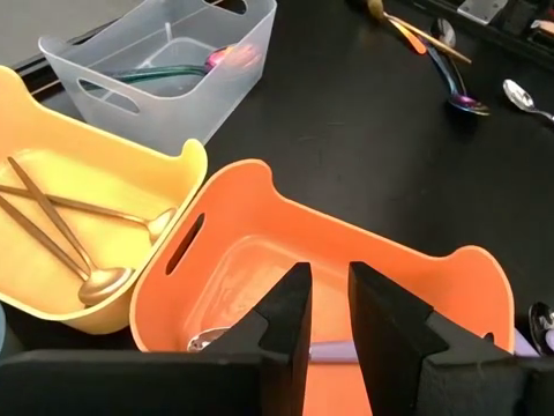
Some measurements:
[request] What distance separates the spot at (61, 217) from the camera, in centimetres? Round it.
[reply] Roughly 30 cm.
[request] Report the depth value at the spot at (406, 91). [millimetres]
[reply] The depth is 457 mm.
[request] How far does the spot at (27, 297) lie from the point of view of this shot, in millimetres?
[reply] Depth: 264 mm.
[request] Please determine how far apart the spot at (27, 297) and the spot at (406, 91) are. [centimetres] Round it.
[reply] The distance is about 44 cm.
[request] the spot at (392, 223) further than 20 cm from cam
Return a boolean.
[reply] true
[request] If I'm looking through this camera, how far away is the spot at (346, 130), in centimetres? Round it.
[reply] About 41 cm from the camera.
